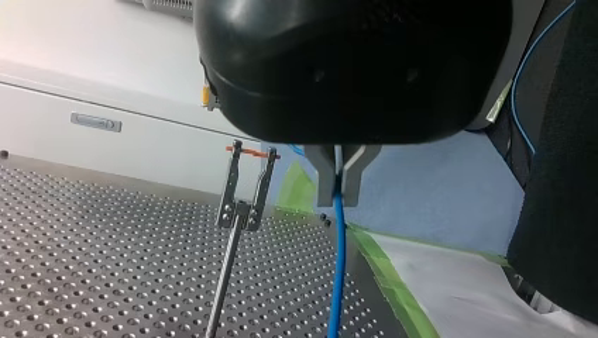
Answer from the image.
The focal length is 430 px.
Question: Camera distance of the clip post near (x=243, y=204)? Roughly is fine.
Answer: Roughly 31 centimeters

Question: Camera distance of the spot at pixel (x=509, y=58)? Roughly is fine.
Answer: Roughly 117 centimeters

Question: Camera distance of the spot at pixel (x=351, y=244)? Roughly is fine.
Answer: Roughly 66 centimeters

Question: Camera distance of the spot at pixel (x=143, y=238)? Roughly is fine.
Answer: Roughly 49 centimeters

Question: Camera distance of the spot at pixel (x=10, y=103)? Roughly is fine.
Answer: Roughly 102 centimeters

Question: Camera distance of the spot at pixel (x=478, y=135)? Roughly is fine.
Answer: Roughly 124 centimeters

